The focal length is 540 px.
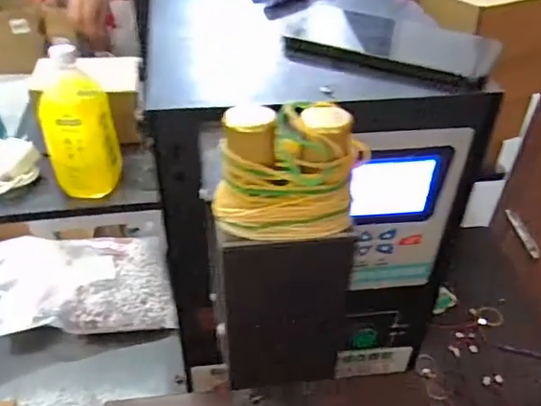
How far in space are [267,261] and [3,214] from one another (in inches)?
20.34

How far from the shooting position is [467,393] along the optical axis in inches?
24.13

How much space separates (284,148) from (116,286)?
1.639ft

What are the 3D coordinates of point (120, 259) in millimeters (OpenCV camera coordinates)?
(-197, 74, 712)

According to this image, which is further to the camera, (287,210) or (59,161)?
(59,161)

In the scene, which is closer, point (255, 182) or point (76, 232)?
point (255, 182)

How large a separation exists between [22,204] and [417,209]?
62.1cm

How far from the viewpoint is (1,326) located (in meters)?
0.63

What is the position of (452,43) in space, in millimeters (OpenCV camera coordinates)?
(129, -111, 400)

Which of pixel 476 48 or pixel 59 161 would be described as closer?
pixel 476 48

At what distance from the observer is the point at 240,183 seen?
24.1cm

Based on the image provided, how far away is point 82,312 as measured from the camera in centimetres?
65.6

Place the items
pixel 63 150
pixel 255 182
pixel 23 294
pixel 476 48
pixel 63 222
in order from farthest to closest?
1. pixel 63 222
2. pixel 63 150
3. pixel 23 294
4. pixel 476 48
5. pixel 255 182

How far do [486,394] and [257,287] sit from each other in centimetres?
35.3

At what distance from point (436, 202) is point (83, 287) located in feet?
1.52

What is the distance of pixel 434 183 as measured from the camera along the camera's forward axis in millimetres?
406

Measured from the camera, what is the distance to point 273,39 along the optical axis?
426 millimetres

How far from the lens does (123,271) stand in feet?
2.27

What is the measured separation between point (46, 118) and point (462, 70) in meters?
0.57

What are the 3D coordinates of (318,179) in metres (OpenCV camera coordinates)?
(0.021, -0.010, 0.241)

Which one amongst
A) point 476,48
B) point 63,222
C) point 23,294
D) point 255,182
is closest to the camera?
point 255,182

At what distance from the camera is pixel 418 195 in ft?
1.35

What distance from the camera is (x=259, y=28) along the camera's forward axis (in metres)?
0.44
